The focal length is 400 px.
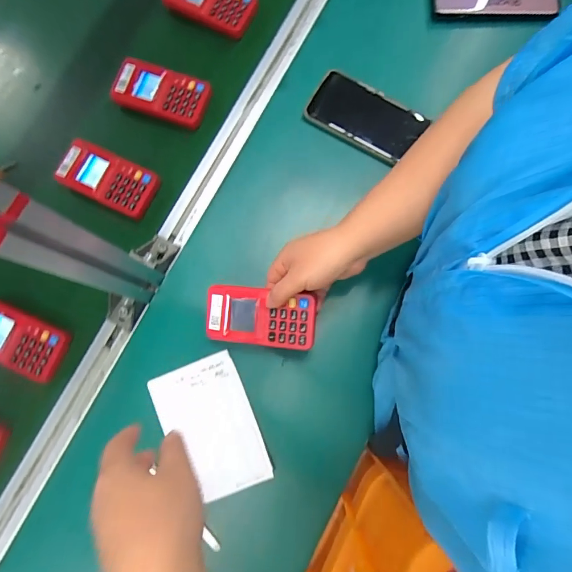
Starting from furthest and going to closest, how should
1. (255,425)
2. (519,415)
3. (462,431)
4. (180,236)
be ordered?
(180,236) → (255,425) → (462,431) → (519,415)

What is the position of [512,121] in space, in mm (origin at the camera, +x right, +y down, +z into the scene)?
(128, -94, 229)

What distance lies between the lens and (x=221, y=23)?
21.38 inches

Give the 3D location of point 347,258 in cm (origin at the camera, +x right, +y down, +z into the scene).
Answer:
(5.9, -2.6, 38.3)

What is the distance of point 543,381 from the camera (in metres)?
0.175

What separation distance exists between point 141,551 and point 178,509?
2.8 cm

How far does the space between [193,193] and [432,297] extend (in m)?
0.360

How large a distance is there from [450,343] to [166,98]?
46.9cm

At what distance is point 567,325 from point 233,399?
360 millimetres

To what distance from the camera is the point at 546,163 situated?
19.0 centimetres

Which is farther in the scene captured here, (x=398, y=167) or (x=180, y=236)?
(x=180, y=236)

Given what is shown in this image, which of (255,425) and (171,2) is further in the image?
(171,2)

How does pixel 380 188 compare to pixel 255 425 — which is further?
pixel 255 425

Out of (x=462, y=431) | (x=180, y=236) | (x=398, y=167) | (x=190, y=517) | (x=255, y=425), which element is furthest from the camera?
(x=180, y=236)

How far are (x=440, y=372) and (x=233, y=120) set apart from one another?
0.433 metres

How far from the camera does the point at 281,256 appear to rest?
436mm

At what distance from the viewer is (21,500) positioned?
0.459 metres

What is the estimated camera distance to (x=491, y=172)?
0.224 meters

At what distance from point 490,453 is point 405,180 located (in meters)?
0.241

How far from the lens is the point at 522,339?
0.614 feet

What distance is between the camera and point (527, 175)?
197 millimetres

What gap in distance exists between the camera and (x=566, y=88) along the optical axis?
0.206 metres

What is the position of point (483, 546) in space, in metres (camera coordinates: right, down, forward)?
(0.088, 0.116, 0.180)
